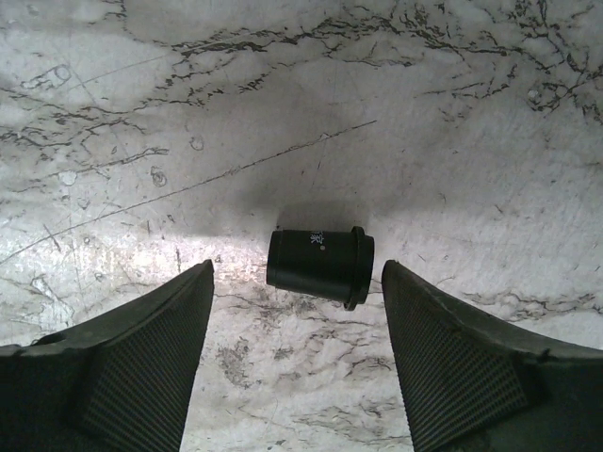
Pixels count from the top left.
<question>Range to the spot at pixel (217, 385) (millimetres)? Answer in a sentence.</question>
<answer>From the viewpoint of this photo, the spot at pixel (217, 385) is 204 millimeters away.</answer>
<question>At what distance from the camera does the spot at pixel (188, 140) appear (millimetres)? Answer in a sentence.</question>
<answer>In this image, the depth of the spot at pixel (188, 140) is roughly 152 millimeters.</answer>
<question>Estimate depth: the spot at pixel (551, 214). Report lengths in millimetres. Answer in a sentence.</question>
<answer>The z-distance from the camera to the spot at pixel (551, 214) is 186 millimeters.</answer>
<question>Along the viewing direction, how far away is the spot at pixel (75, 256) (millimetres)? Answer in a sentence.</question>
<answer>In this image, the depth of the spot at pixel (75, 256) is roughly 165 millimeters.</answer>
